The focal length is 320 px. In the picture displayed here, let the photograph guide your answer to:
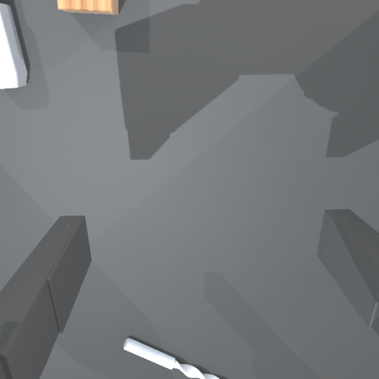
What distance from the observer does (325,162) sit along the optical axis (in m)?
0.184

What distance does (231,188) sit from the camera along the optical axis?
190 millimetres

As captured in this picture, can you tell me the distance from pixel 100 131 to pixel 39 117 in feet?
0.108

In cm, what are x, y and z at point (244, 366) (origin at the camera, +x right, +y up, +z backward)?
(4.4, -14.3, -25.8)

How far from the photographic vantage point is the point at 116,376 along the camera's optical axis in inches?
10.29

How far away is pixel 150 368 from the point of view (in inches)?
10.15

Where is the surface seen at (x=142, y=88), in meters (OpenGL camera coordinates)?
(-0.025, 0.053, -0.164)

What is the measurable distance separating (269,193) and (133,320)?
138mm

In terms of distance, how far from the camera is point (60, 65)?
0.158 metres

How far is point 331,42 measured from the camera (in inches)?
6.21

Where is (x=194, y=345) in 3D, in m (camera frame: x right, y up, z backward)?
(0.004, -0.121, -0.247)

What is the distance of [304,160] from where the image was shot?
18.4 centimetres

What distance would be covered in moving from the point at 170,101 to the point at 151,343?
0.605 ft

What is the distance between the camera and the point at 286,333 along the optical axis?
243 millimetres

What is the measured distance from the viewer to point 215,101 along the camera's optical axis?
0.168 meters
